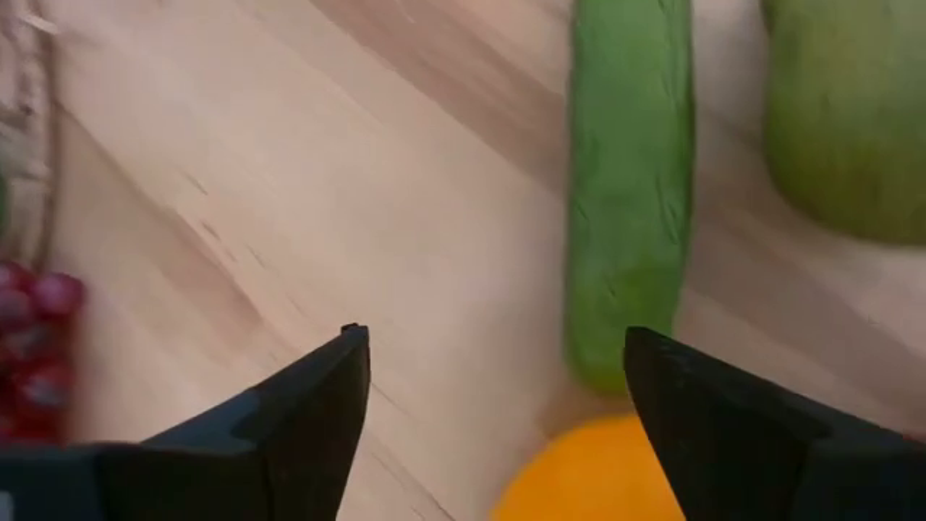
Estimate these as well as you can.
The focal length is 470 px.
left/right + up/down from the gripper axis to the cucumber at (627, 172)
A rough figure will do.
right: 4 centimeters, then up: 3 centimeters

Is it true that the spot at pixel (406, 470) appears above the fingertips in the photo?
no

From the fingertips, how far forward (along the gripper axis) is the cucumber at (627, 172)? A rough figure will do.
~3 centimeters

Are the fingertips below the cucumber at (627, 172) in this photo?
yes

